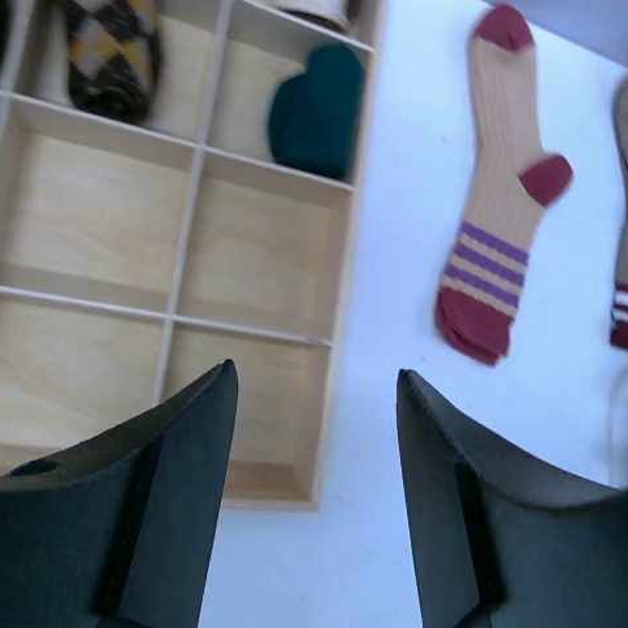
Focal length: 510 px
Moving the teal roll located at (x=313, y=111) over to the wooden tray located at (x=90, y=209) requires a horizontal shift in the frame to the left.
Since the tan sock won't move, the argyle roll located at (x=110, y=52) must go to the right in the image to meet it.
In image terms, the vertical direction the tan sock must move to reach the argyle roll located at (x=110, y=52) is up.
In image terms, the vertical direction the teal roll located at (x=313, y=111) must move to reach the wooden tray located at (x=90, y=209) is down.
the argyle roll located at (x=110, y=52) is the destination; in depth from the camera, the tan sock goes closer
